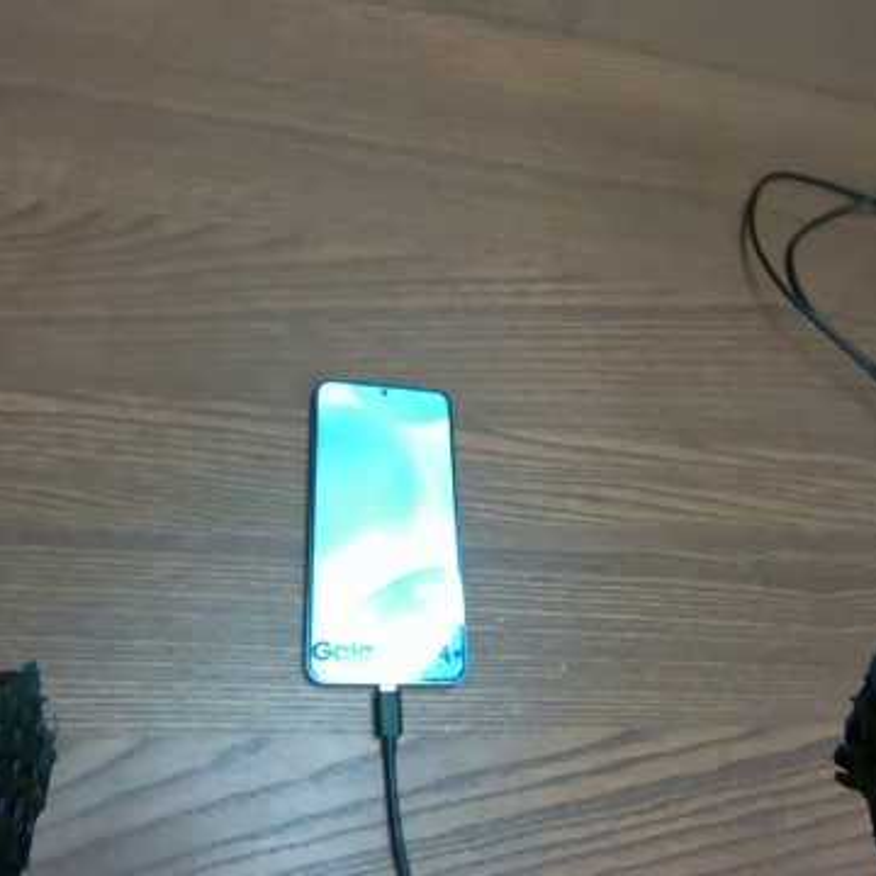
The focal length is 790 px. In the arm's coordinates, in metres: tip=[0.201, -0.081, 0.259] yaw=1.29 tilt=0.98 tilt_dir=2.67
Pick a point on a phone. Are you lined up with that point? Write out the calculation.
Phone: pixel (385, 529)
Going straight down, the gripper lands at: (236, 823)
Error right in the picture ≈ 0.056 m
Error up in the picture ≈ 0.134 m
Picture right, in the arm's axes = (cos(yaw), sin(yaw)) = (cos(1.29), sin(1.29)) = (0.277, 0.961)
Picture up, in the arm's axes = (-sin(yaw), cos(yaw)) = (-0.961, 0.277)
Move = error right · picture right + error up · picture up = 0.056 · (0.277, 0.961) + 0.134 · (-0.961, 0.277) = (-0.113, 0.091) m
New position = tip + move = (0.201, -0.081) + (-0.113, 0.091) = (0.088, 0.010) m
Distance to move = √((-0.113)² + 0.091²) = 0.145 m
Lined up (within 0.02 m)? 0.145 ≥ 0.02, so no
